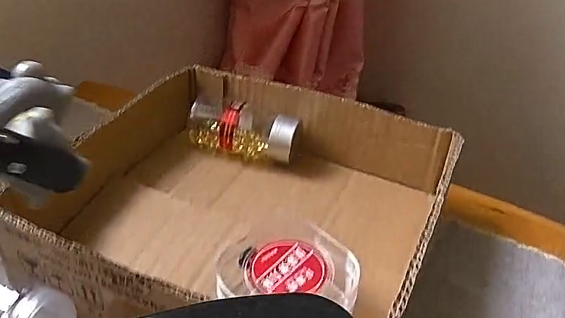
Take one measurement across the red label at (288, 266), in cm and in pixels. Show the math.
True size: about 4.8 cm
Edges: (245, 268), (328, 265)
Size in pixels = sqrt((328 - 245)^2 + (268 - 265)^2) = 83 px
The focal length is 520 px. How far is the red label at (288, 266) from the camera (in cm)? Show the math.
Depth = focal length * true size / size in pixels = 520 * 4.8 / 83 = 30.1 cm
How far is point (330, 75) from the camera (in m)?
0.935
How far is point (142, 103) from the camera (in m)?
0.423
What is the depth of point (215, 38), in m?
0.955
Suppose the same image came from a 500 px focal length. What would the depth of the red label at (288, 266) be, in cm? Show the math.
Depth = focal length * true size / size in pixels = 500 * 4.8 / 83 = 28.9 cm
